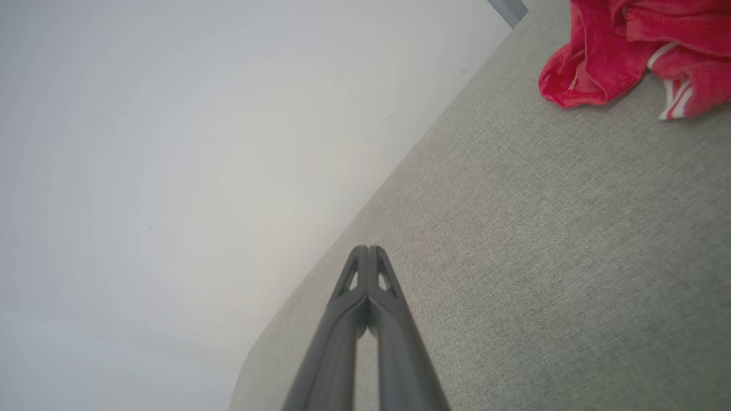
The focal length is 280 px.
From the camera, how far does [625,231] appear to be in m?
0.135

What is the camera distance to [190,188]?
0.511 m

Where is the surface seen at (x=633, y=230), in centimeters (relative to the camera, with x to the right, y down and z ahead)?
(13.0, 1.3, 13.2)

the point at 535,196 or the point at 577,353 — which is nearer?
the point at 577,353

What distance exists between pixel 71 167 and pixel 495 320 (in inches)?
24.67

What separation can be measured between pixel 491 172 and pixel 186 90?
1.484ft

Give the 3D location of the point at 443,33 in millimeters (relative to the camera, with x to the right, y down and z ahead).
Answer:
(131, -283, 467)

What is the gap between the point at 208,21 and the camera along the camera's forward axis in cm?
39.8

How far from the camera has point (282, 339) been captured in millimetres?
475

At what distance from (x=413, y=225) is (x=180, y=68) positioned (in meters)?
0.412

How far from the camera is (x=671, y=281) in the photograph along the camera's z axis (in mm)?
113

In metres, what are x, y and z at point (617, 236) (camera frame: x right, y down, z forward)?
(0.125, 0.016, 0.137)

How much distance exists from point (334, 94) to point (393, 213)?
25.7 centimetres

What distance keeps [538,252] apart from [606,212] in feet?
0.131

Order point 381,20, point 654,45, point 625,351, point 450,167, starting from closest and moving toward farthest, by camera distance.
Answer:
point 625,351 < point 654,45 < point 450,167 < point 381,20

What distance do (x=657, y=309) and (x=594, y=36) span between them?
0.160 metres

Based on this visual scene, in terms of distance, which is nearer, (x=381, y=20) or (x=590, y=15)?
(x=590, y=15)

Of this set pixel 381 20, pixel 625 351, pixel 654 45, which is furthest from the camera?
pixel 381 20

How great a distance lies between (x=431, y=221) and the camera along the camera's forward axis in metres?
0.264

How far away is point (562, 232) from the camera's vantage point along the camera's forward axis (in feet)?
0.528

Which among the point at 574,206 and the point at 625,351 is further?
the point at 574,206

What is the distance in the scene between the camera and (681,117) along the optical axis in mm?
133

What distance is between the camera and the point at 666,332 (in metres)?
0.107
